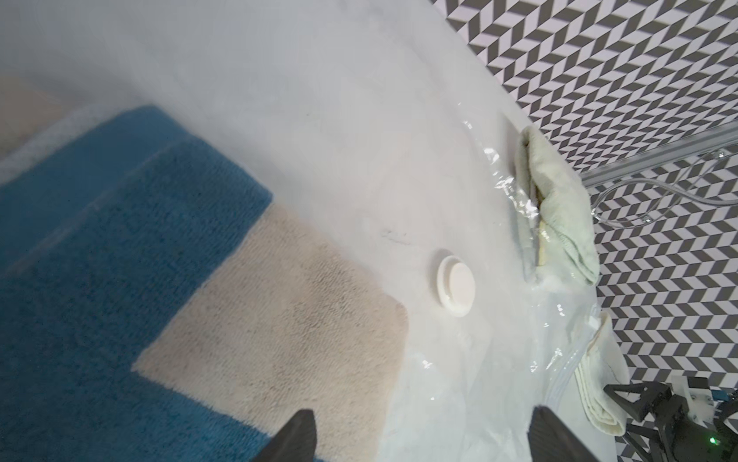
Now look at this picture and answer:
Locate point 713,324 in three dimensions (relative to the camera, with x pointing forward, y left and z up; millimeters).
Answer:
(510, -673, -171)

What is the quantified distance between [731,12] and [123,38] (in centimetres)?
65.6

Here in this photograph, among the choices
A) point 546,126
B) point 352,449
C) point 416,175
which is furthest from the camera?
point 546,126

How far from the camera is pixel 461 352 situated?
0.965 ft

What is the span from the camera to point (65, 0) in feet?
0.514

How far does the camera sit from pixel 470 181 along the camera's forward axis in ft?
1.225

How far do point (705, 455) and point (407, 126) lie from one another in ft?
1.705

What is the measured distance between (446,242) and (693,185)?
67.3 cm

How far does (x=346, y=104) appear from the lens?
0.262 m

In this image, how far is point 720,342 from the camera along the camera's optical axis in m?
0.496

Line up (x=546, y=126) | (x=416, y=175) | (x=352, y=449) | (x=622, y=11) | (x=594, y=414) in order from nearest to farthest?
1. (x=352, y=449)
2. (x=416, y=175)
3. (x=622, y=11)
4. (x=594, y=414)
5. (x=546, y=126)

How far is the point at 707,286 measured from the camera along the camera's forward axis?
528 mm

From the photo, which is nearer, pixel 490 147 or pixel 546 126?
pixel 490 147

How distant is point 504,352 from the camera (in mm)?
345

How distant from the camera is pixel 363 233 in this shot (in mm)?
243

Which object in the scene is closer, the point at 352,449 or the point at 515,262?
the point at 352,449

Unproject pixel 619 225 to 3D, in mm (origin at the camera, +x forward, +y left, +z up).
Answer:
(662, -610, 13)

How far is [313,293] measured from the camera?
0.601 ft

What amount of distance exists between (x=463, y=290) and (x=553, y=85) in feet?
1.346

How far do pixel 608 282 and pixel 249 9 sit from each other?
32.92 inches

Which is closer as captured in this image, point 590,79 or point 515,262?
point 515,262

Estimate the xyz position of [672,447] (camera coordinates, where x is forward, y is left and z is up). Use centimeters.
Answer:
(34.8, -40.1, -26.8)

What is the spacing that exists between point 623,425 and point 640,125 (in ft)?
1.737
